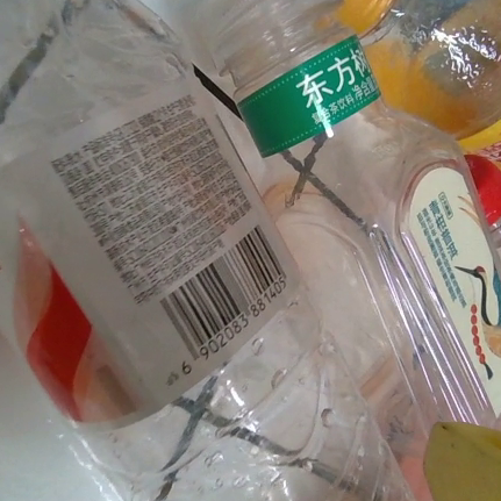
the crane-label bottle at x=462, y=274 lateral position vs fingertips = 8 centimeters to the right
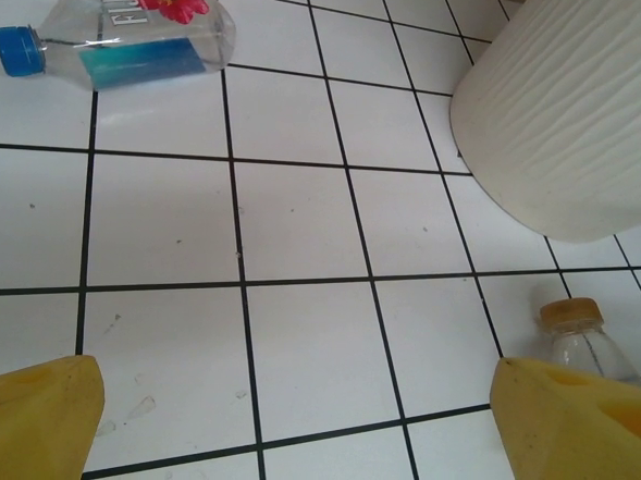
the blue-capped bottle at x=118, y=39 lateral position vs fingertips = 12 centimeters to the left
